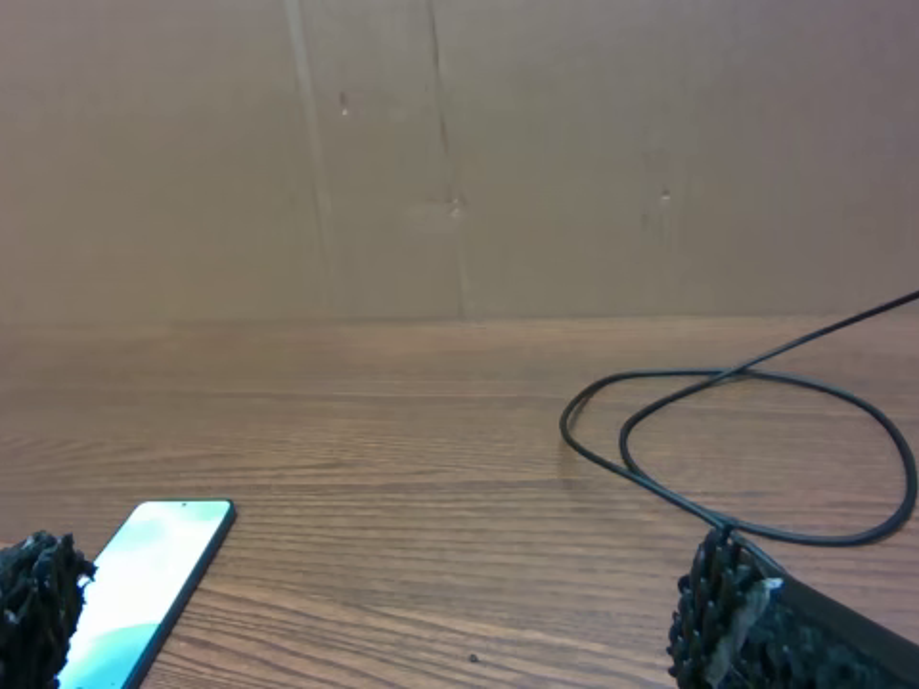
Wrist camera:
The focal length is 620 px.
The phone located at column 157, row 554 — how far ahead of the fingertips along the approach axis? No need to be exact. 9 in in the pointing direction.
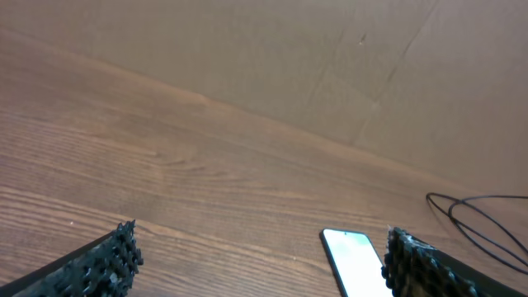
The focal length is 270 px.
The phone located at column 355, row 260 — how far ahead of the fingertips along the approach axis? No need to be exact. 7 in in the pointing direction.
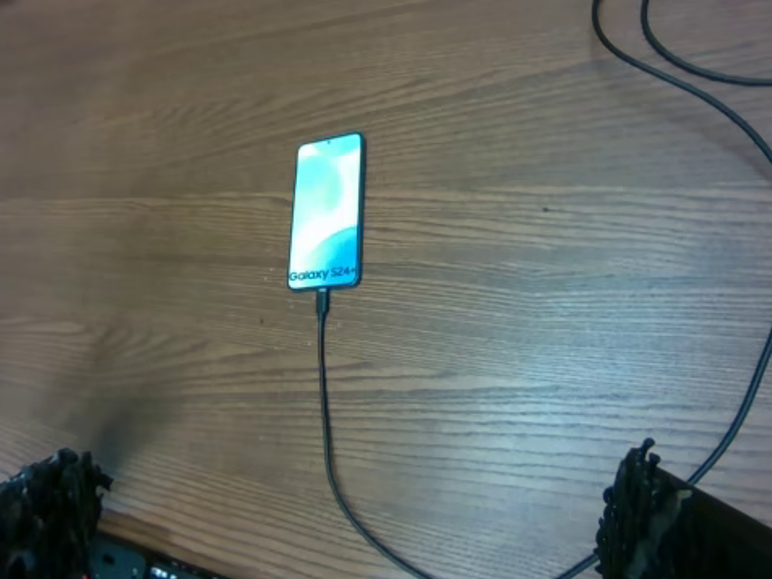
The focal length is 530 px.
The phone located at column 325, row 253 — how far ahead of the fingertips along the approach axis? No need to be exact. 16 in in the pointing direction.
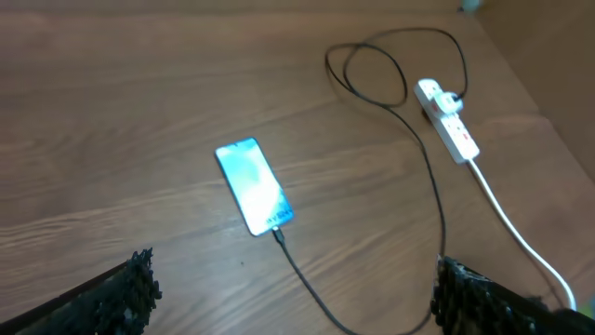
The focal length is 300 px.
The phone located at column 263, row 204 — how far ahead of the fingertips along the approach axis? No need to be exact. 13 in in the pointing direction.
